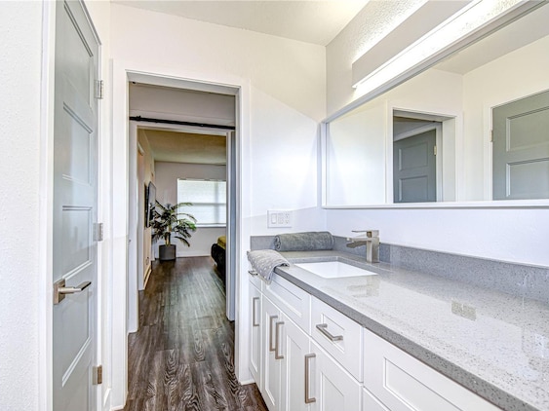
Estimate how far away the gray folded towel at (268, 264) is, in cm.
170.8
